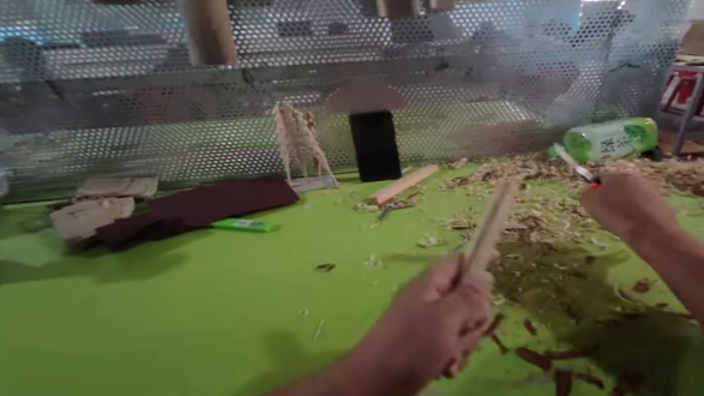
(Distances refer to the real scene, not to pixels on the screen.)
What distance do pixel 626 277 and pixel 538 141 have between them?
1.672 feet

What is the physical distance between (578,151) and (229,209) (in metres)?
0.648

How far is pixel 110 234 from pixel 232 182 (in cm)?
23.3

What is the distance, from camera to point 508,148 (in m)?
0.795

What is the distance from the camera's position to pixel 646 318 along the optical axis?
341 mm

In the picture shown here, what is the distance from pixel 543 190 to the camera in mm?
603

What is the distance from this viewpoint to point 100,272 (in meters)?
0.554

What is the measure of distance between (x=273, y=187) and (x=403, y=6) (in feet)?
1.542

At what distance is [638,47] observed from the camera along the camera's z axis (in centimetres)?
59.6

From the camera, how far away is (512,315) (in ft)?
1.214

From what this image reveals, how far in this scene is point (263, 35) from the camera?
19.478ft

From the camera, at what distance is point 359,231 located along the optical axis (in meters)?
0.563

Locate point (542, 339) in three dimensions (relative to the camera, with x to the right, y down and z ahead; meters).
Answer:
(0.174, 0.169, 0.339)

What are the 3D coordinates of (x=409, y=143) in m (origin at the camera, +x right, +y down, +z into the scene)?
(0.144, -0.179, 0.908)

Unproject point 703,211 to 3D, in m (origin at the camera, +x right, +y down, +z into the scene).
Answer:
(0.508, 0.027, 0.481)

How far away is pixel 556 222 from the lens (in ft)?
1.652

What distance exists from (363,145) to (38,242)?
534 mm
